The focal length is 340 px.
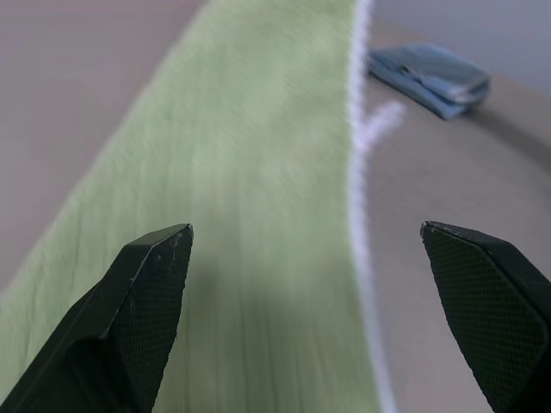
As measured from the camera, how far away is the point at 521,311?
0.062 m

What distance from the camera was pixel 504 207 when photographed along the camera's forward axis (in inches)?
11.92

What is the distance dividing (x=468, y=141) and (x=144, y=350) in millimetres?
411

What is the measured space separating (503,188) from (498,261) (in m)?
0.312

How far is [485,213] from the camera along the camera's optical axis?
0.949 feet

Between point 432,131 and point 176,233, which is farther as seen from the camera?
point 432,131

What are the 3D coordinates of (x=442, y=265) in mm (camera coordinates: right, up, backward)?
(46, -16, -93)

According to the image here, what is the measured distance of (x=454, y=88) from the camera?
42.2 centimetres

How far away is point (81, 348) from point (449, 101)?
1.539ft

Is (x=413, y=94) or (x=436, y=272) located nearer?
(x=436, y=272)

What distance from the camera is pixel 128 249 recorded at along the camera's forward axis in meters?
0.075

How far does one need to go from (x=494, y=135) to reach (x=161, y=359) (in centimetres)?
45.7

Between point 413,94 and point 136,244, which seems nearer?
point 136,244

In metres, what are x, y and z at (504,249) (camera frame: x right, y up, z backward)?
(0.051, -0.009, -0.074)

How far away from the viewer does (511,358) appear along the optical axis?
0.064 metres

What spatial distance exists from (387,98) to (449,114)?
0.251ft

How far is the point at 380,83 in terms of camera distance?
442 mm

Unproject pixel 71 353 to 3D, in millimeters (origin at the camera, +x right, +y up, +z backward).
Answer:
(-33, -24, -54)

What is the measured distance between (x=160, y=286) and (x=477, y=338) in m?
0.072

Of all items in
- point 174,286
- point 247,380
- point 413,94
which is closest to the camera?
point 174,286

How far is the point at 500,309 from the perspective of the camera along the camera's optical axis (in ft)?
0.221

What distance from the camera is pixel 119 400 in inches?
2.39

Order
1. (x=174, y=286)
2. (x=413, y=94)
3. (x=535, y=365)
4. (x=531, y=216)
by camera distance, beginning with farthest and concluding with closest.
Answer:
1. (x=413, y=94)
2. (x=531, y=216)
3. (x=174, y=286)
4. (x=535, y=365)
